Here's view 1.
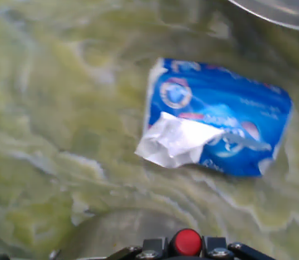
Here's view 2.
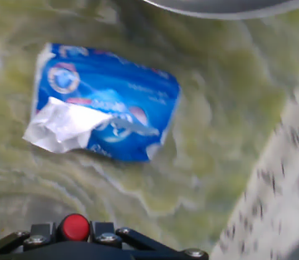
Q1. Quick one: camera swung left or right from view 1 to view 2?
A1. right

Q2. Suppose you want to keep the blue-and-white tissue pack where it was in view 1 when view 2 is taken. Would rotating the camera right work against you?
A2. yes

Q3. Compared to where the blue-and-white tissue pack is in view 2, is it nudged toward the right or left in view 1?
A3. right

